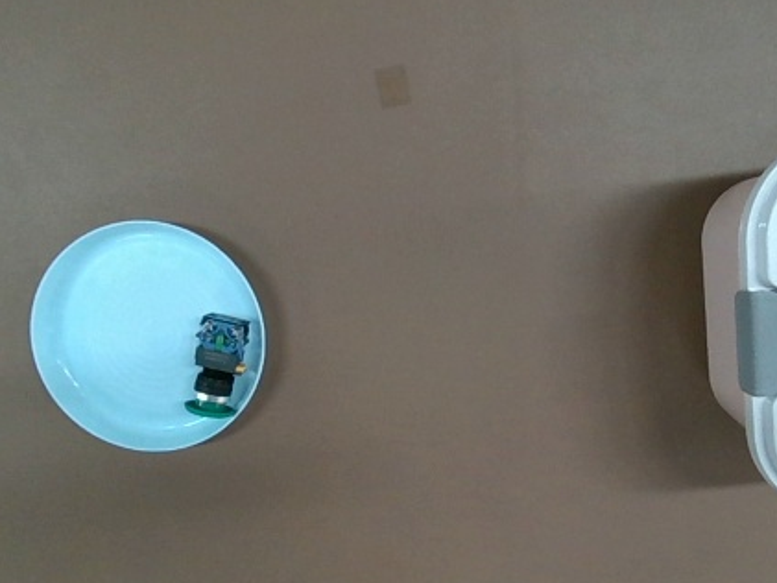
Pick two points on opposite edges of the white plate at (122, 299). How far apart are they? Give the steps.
Real size ≈ 18.2 cm
Opposite edges: (68, 415), (226, 257)
Size in pixels = √((226 − 68)² + (415 − 257)²) = 223 px
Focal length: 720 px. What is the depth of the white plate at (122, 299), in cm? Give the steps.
Distance from the camera = focal length × real size ÷ size in pixels = 720 × 18.2 ÷ 223 = 58.8 cm
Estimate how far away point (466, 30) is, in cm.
53.9
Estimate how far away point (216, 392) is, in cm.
55.9
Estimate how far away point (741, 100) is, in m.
0.548
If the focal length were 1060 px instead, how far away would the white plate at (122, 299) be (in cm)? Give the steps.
Distance from the camera = focal length × real size ÷ size in pixels = 1060 × 18.2 ÷ 223 = 86.5 cm
